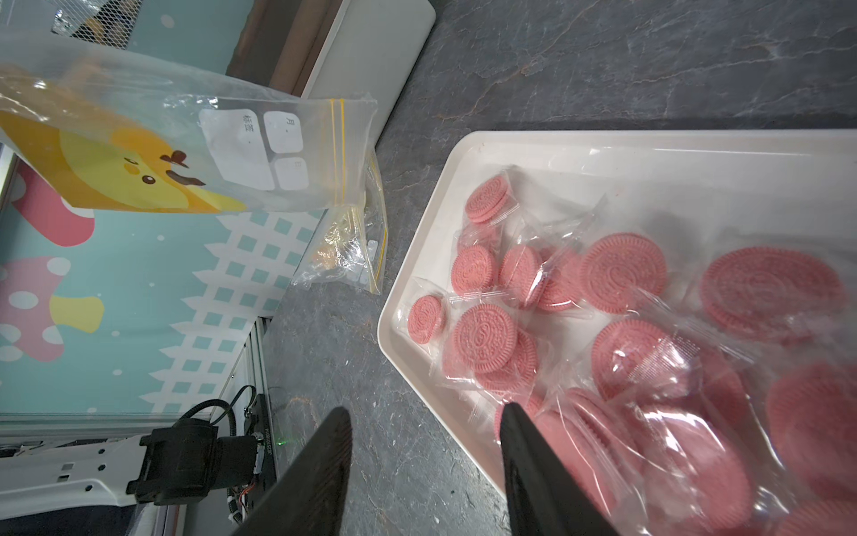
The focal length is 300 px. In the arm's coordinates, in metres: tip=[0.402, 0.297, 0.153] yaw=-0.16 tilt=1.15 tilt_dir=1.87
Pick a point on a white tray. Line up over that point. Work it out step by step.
White tray: pixel (418, 241)
Where the gripper would land: (579, 433)
Error right in the picture ≈ -0.123 m
Error up in the picture ≈ 0.170 m
Picture right, in the arm's axes = (cos(yaw), sin(yaw)) = (cos(-0.16), sin(-0.16)) = (0.987, -0.159)
Picture up, in the arm's axes = (-sin(yaw), cos(yaw)) = (0.159, 0.987)
Move = error right × picture right + error up × picture up = -0.123 × (0.987, -0.159) + 0.170 × (0.159, 0.987) = (-0.094, 0.187) m
Target = tip + move = (0.402, 0.297) + (-0.094, 0.187) = (0.308, 0.484) m
Length of the move = √((-0.094)² + 0.187²) = 0.209 m
Already lined up (within 0.02 m)? 0.209 ≥ 0.02, so no
